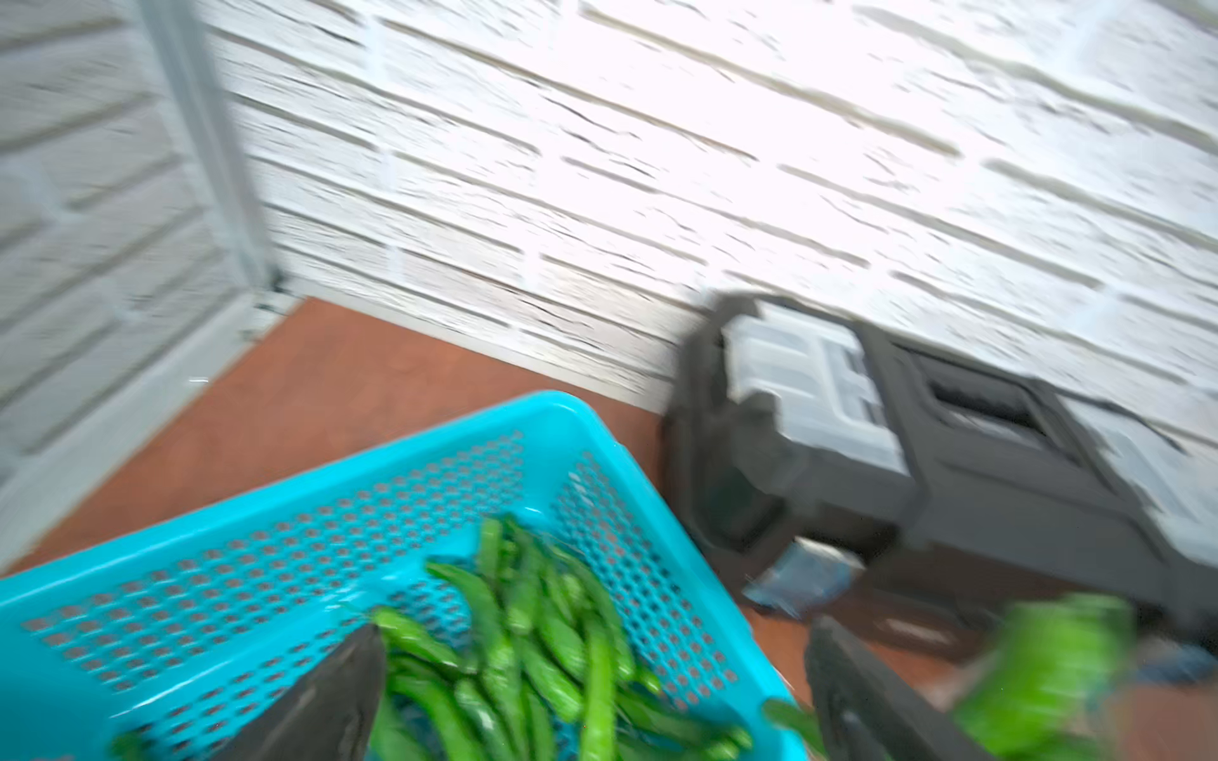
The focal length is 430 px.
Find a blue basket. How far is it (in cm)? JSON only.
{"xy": [158, 635], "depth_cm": 23.7}
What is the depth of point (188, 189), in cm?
38.5
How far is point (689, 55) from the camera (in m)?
0.309
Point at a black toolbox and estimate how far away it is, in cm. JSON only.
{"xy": [991, 489], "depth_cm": 26.5}
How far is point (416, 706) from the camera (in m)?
0.264
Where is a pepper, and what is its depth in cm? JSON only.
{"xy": [484, 609], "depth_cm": 29.1}
